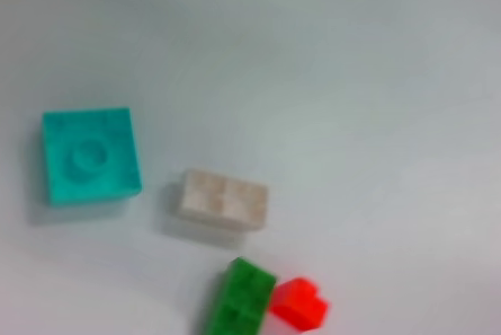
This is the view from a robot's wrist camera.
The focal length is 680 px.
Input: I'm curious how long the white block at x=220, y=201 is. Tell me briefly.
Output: around 3.1 cm
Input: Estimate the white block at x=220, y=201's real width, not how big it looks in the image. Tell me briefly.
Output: I'd put it at 1.7 cm.
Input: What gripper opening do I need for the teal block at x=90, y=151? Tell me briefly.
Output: I'd estimate 3.1 cm.
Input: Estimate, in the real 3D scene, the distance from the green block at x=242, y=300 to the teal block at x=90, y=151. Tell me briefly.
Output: 7.3 cm or so.
